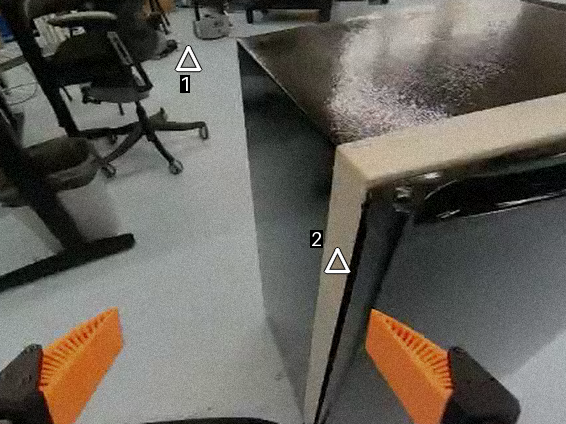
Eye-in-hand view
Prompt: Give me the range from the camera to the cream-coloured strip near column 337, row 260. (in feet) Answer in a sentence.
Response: The camera sees the cream-coloured strip near column 337, row 260 at a depth of 1.0 ft.

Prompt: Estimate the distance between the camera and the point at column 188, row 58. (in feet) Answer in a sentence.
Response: The point at column 188, row 58 sits 9.9 ft from the camera.

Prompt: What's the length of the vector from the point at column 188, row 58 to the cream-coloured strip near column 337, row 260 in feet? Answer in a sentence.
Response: The point at column 188, row 58 and the cream-coloured strip near column 337, row 260 are 10.6 ft apart.

